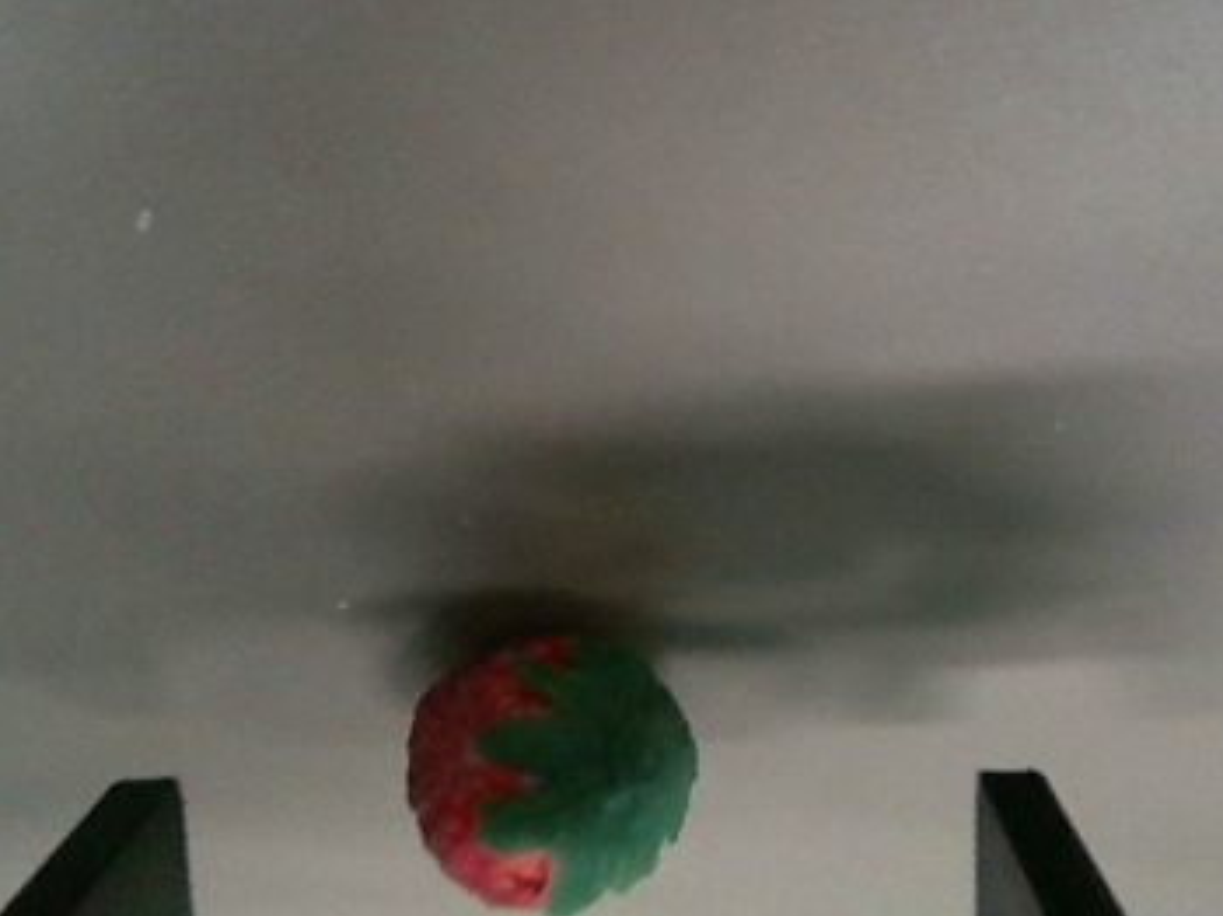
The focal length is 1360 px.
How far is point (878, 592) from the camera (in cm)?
15.9
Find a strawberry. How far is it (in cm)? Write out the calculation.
Position in the image: (550, 753)
Edge pixels: (425, 834), (681, 713)
Span in pixels = sqrt((681 - 425)^2 + (834 - 713)^2) = 283 px
Actual span: about 3.2 cm
Distance from the camera = focal length * actual span / span in pixels = 1360 * 3.2 / 283 = 15.4 cm
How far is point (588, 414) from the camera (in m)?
0.14
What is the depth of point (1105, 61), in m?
0.12
